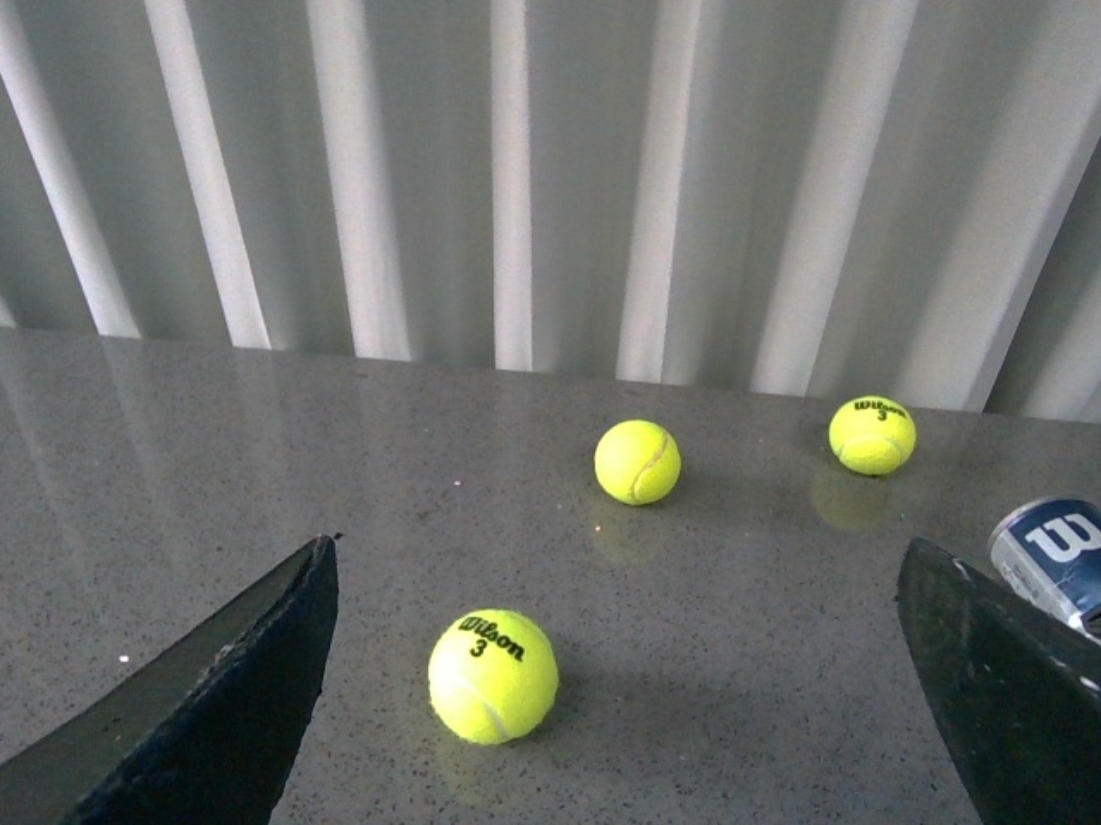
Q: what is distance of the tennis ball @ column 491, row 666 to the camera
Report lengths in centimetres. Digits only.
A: 34.1
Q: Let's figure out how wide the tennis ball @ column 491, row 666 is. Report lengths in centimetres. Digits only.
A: 6.7
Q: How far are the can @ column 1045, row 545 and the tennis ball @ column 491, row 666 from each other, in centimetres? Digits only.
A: 29.0
